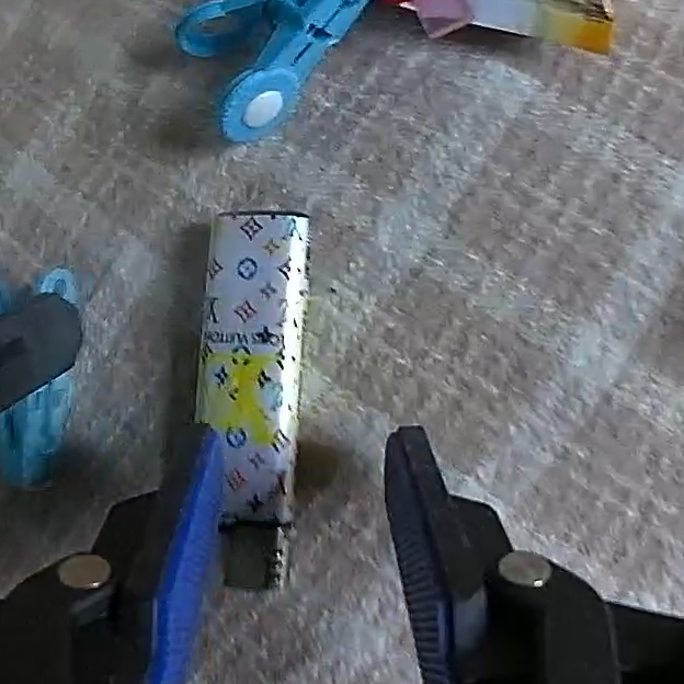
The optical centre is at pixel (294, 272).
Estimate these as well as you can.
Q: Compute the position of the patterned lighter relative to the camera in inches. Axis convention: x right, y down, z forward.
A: -0.4, 0.7, 5.5
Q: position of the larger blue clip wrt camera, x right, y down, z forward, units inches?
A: -0.1, -2.0, 5.4
